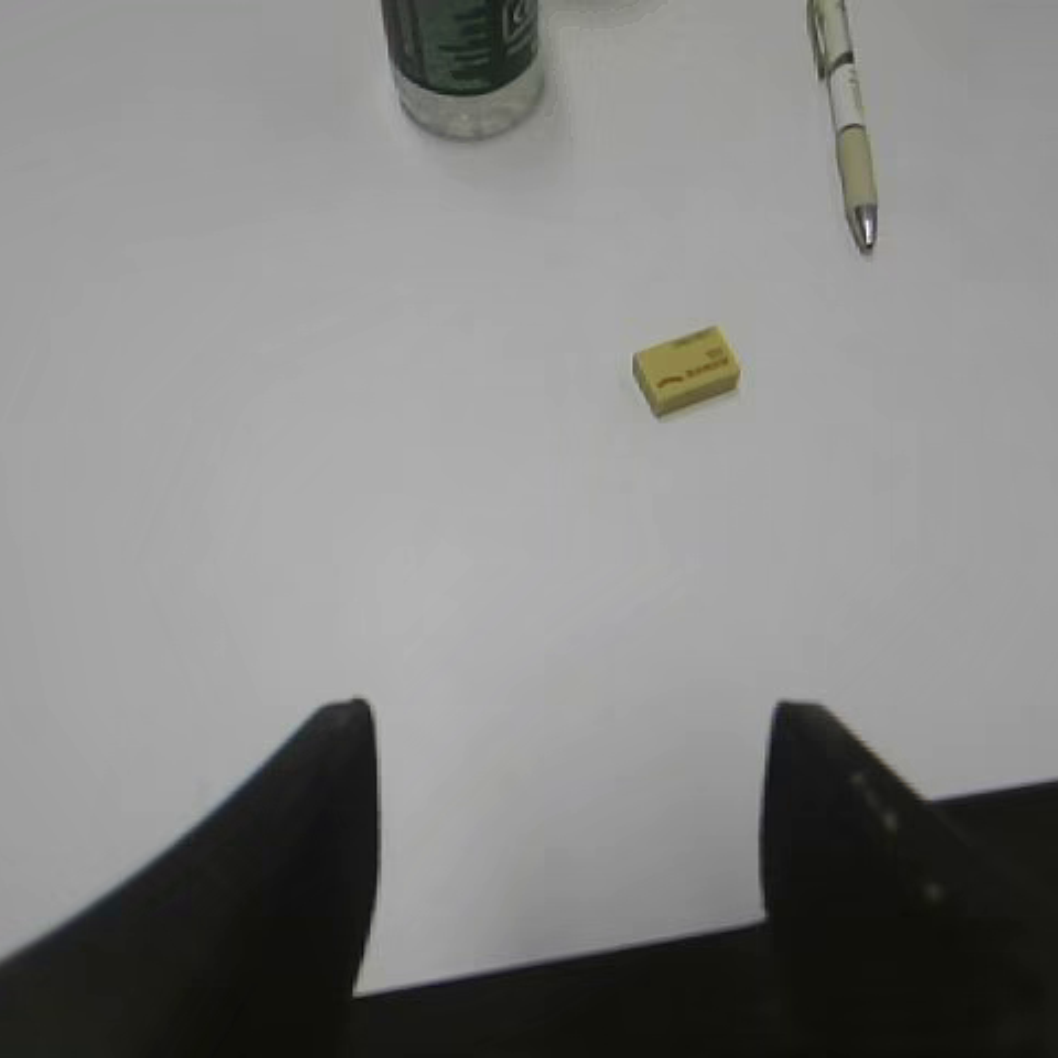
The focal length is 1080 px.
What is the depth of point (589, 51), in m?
0.451
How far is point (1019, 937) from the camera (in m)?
0.074
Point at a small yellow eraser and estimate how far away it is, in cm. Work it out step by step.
Position in the image: (693, 369)
Edges: (641, 387), (732, 354)
Span in the image = √((732 − 641)² + (387 − 354)²) = 97 px
True span ≈ 3.4 cm
Depth = focal length × true span / span in the image = 1080 × 3.4 / 97 = 37.9 cm
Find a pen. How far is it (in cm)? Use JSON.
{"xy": [840, 49], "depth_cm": 43.8}
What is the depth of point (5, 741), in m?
0.325
